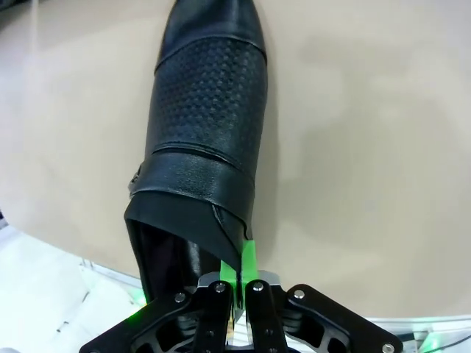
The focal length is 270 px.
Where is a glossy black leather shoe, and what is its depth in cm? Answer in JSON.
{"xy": [188, 213], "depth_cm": 11.7}
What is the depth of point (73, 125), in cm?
26.0
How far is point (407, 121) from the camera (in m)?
0.164
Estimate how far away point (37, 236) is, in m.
0.386
